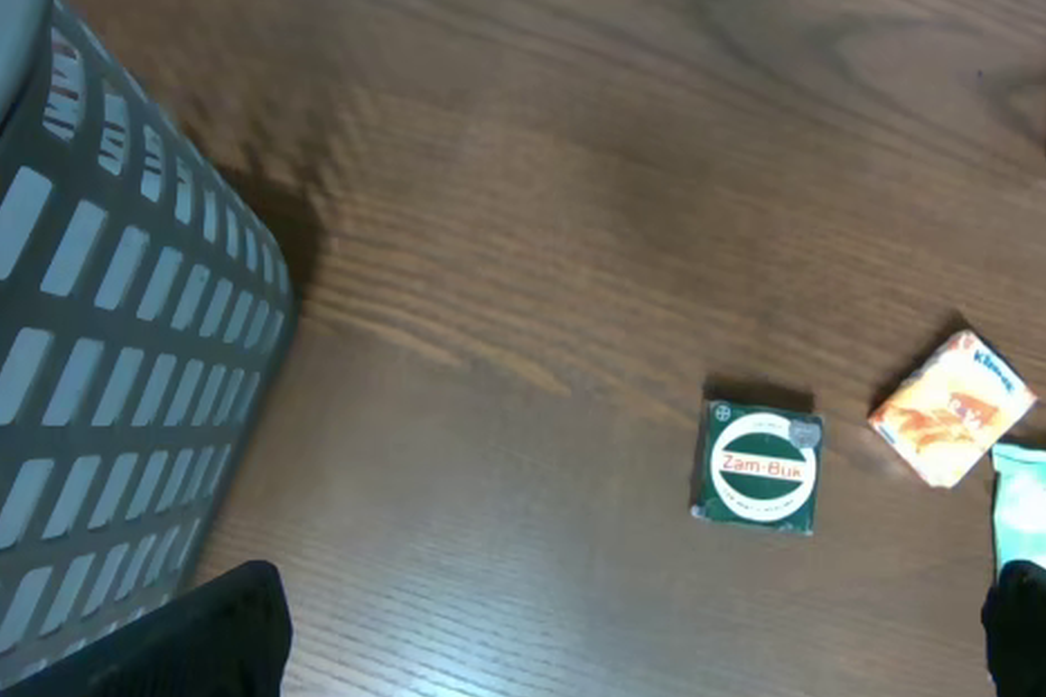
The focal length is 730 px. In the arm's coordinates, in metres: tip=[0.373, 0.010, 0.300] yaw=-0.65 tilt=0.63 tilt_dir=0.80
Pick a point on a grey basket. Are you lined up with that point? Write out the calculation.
Grey basket: pixel (104, 310)
Going straight down, the gripper lands at: (578, 502)
Error right in the picture ~ -0.148 m
Error up in the picture ~ 0.064 m
Picture right, in the arm's axes = (cos(yaw), sin(yaw)) = (cos(-0.65), sin(-0.65)) = (0.796, -0.605)
Picture up, in the arm's axes = (-sin(yaw), cos(yaw)) = (0.605, 0.796)
Move = error right * picture right + error up * picture up = -0.148 * (0.796, -0.605) + 0.064 * (0.605, 0.796) = (-0.079, 0.140) m
Goal = tip + move = (0.373, 0.010) + (-0.079, 0.140) = (0.294, 0.150) m
Length of the move = sqrt((-0.079)**2 + 0.140**2) = 0.161 m
Lined up (within 0.02 m)? 0.161 >= 0.02, so no
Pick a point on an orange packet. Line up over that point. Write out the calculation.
Orange packet: pixel (962, 402)
Going straight down, the gripper lands at: (578, 502)
Error right in the picture ~ 0.203 m
Error up in the picture ~ 0.054 m
Picture right, in the arm's axes = (cos(yaw), sin(yaw)) = (cos(-0.65), sin(-0.65)) = (0.796, -0.605)
Picture up, in the arm's axes = (-sin(yaw), cos(yaw)) = (0.605, 0.796)
Move = error right * picture right + error up * picture up = 0.203 * (0.796, -0.605) + 0.054 * (0.605, 0.796) = (0.194, -0.080) m
Goal = tip + move = (0.373, 0.010) + (0.194, -0.080) = (0.567, -0.070) m
Length of the move = sqrt(0.194**2 + (-0.080)**2) = 0.210 m
Lined up before moving (within 0.02 m)? 0.210 >= 0.02, so no
